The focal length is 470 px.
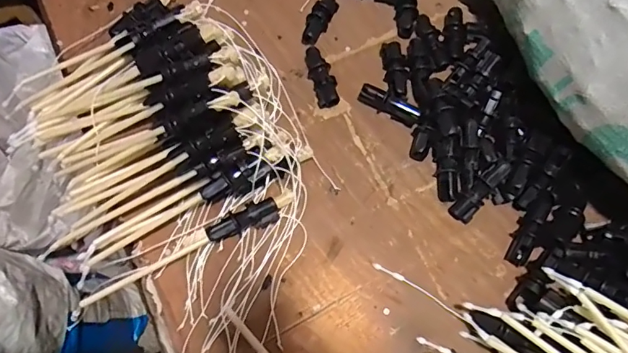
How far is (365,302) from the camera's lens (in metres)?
0.42

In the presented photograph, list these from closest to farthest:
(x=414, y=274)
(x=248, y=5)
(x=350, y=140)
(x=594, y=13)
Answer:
1. (x=594, y=13)
2. (x=414, y=274)
3. (x=350, y=140)
4. (x=248, y=5)

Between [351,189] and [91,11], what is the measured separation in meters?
0.36

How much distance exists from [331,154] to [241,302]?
0.558 feet

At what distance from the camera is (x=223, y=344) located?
39.6 cm

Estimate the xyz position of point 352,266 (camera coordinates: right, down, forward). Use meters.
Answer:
(0.036, 0.083, 0.433)

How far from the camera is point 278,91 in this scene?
0.50 m

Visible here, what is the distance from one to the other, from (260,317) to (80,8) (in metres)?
0.40

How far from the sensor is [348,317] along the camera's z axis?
415 mm

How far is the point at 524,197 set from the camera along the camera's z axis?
450 millimetres

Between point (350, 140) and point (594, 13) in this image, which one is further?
point (350, 140)

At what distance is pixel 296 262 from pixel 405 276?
0.332 ft

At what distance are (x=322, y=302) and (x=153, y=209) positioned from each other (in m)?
0.17

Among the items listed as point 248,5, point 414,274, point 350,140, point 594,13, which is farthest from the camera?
point 248,5

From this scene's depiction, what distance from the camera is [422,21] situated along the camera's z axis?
1.742 ft

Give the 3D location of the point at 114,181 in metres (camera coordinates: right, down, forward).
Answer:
(-0.181, 0.005, 0.429)

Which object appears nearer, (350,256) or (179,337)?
(179,337)

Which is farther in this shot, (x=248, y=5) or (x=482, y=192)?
(x=248, y=5)

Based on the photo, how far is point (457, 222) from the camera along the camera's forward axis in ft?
1.50

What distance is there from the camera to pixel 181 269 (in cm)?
42.0

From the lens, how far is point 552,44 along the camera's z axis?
409 mm

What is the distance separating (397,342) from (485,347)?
7.4cm

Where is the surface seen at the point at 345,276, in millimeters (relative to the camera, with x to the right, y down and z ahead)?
(28, 91, 429)
